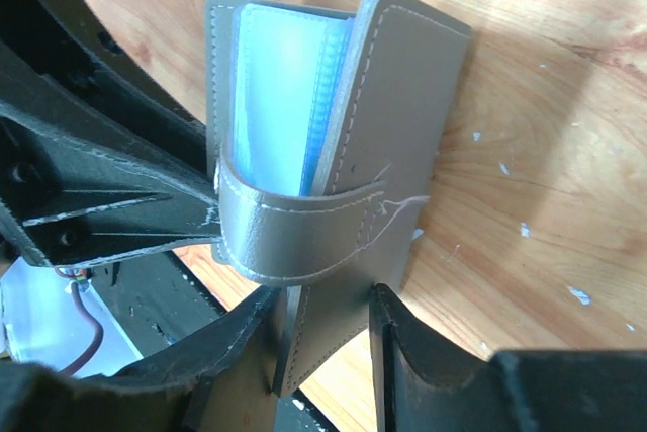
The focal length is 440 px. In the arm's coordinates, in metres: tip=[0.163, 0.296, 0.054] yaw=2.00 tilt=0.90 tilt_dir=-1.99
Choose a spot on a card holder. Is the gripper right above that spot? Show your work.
Card holder: at (317, 240)
Spot straight below the gripper: (393, 260)
Offset right in the picture ~ 0.023 m, after correcting for the viewing angle (in raw pixels, the point is left of the landing spot)
Offset up in the picture ~ 0.027 m
Picture right, in the arm's axes = (cos(yaw), sin(yaw)) = (cos(2.00), sin(2.00)) = (-0.416, 0.909)
Picture up, in the arm's axes = (-sin(yaw), cos(yaw)) = (-0.909, -0.416)
Move = offset right * picture right + offset up * picture up = 0.023 * (-0.416, 0.909) + 0.027 * (-0.909, -0.416) = (-0.034, 0.010) m
Target = tip + move = (0.163, 0.296) + (-0.034, 0.010) = (0.129, 0.306) m
Distance to move = sqrt((-0.034)**2 + 0.010**2) = 0.035 m
Lined up (within 0.02 m)? 0.035 >= 0.02, so no
